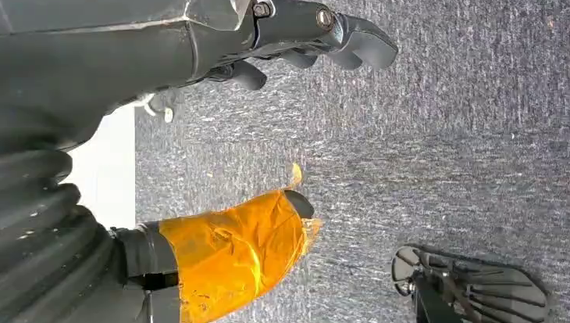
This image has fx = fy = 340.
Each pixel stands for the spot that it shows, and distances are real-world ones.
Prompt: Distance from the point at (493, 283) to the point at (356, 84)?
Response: 42.9 centimeters

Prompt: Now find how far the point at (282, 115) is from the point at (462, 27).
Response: 42.2 centimeters

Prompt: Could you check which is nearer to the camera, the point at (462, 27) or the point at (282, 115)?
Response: the point at (462, 27)

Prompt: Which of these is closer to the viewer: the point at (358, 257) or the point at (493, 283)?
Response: the point at (493, 283)

